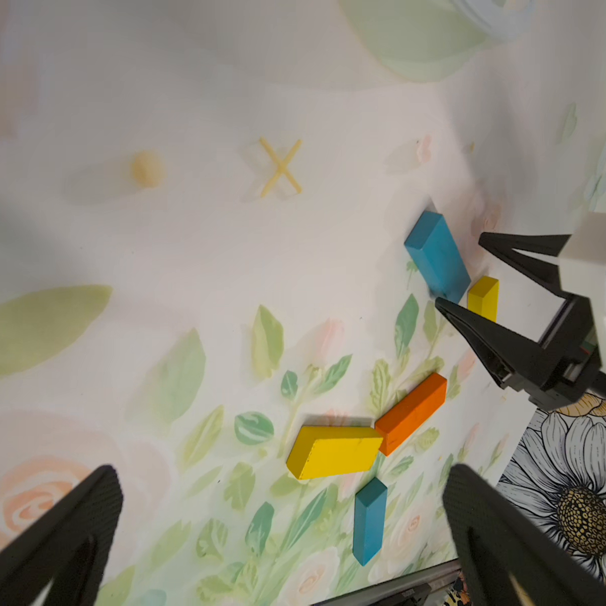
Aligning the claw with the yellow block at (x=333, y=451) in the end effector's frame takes 0.032 m to the right and 0.112 m down.
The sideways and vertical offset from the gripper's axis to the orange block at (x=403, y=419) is 0.098 m to the right and 0.131 m down.
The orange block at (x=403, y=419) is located 0.222 m from the end effector's fingertips.
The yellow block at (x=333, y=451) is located 0.156 m from the end effector's fingertips.
